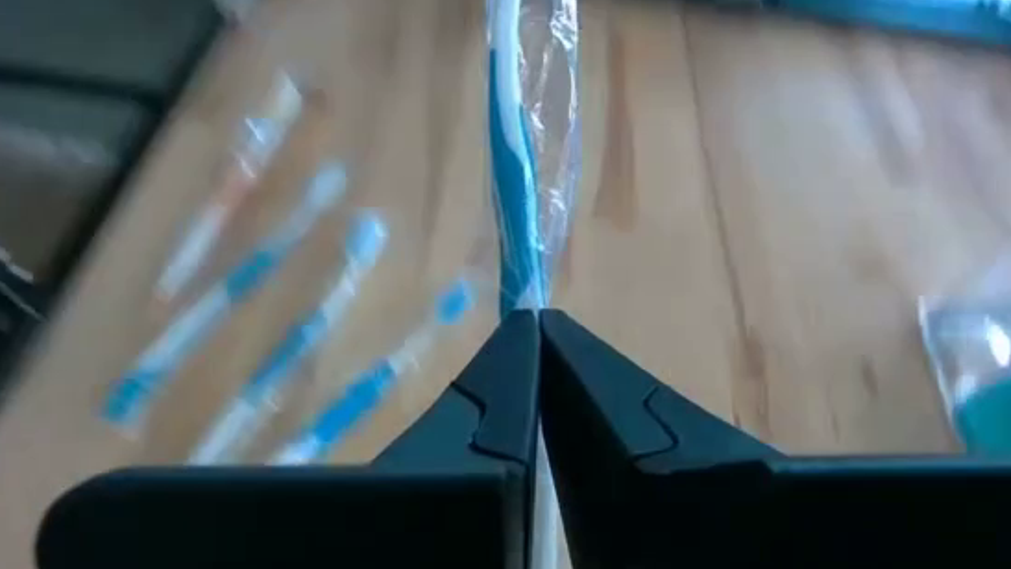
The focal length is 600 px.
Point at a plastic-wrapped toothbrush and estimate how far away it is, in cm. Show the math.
Location: (194, 324)
Endpoints: (110, 419), (340, 167)
Size in pixels = √((340 − 110)² + (419 − 167)²) = 341 px
Actual size ≈ 18.7 cm
Distance from the camera = focal length × actual size / size in pixels = 600 × 18.7 / 341 = 32.9 cm
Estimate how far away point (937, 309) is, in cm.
37.0
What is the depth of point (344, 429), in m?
0.29
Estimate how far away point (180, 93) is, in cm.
41.6
